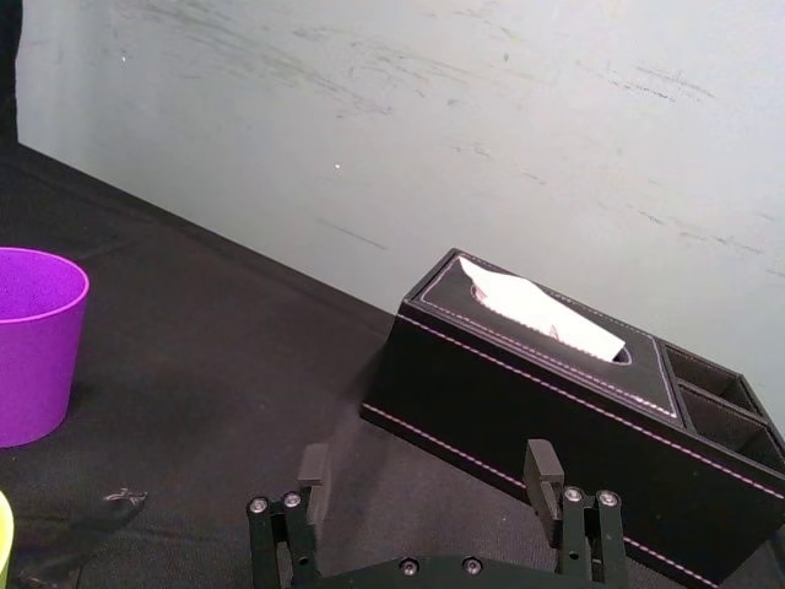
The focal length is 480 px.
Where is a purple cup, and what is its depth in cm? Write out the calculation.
Pixel: (44, 287)
Opposite edges: (44, 253), (44, 435)
Apparent size = 435 - 253 = 182 px
Actual size ~ 9.2 cm
Distance = focal length * actual size / apparent size = 480 * 9.2 / 182 = 24.3 cm
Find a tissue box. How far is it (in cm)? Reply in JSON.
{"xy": [660, 426], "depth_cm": 26.0}
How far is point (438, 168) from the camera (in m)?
0.659
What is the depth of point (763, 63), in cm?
50.7
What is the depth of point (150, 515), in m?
0.228
